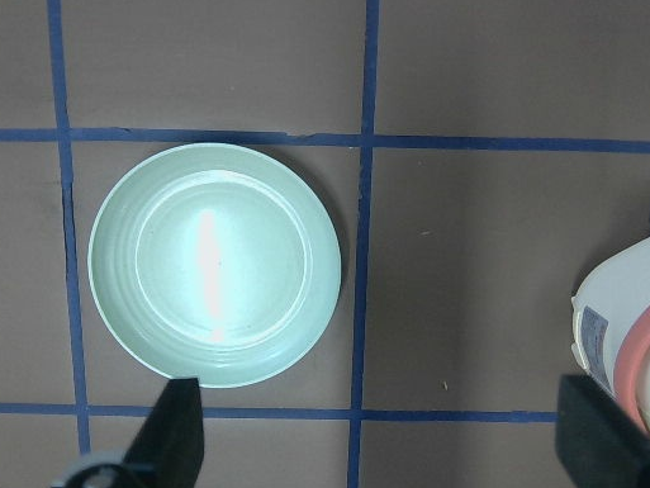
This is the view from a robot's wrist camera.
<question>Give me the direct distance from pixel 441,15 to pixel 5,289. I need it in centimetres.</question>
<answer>42.2</answer>
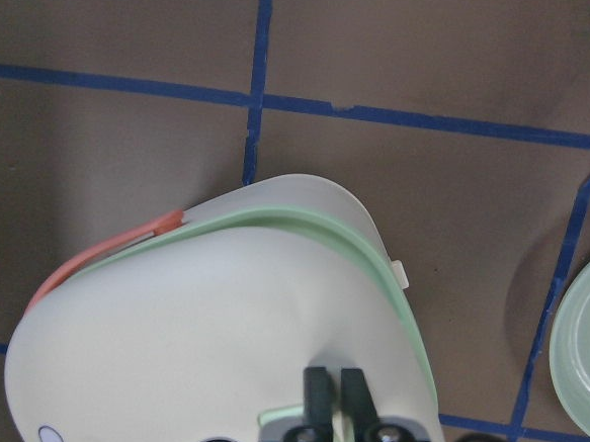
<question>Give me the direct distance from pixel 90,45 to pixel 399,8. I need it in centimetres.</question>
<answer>22.9</answer>
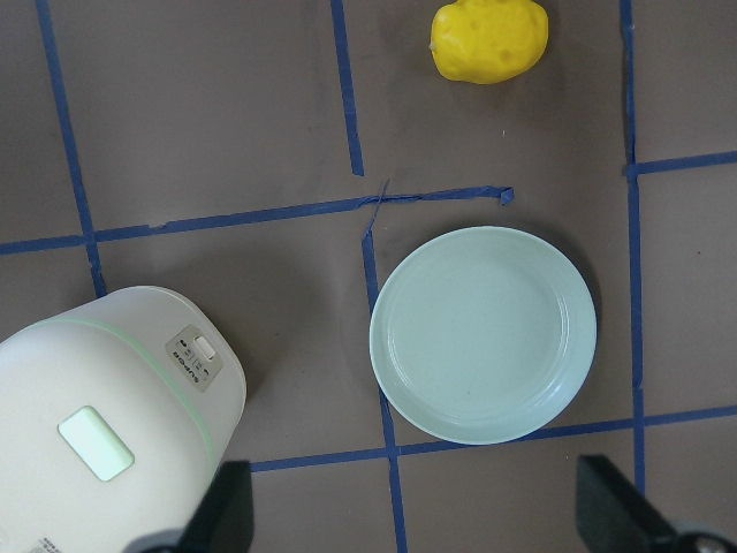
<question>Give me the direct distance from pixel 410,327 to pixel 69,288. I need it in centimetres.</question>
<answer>31.4</answer>
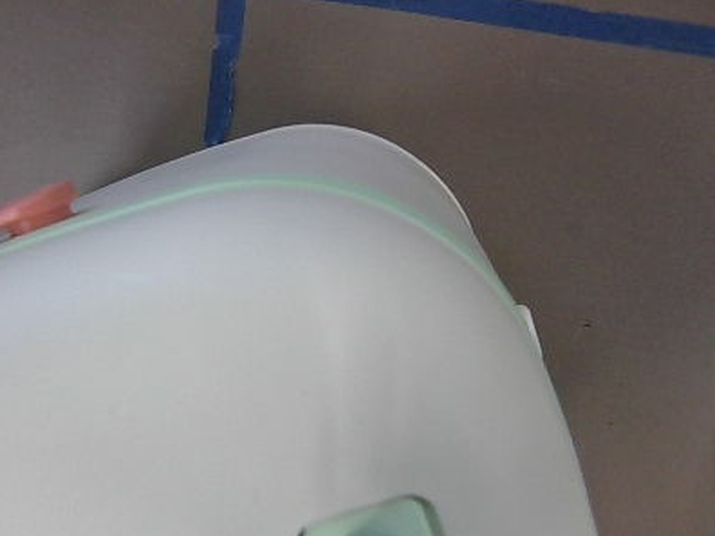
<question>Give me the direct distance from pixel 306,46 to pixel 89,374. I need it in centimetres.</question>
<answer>18.8</answer>
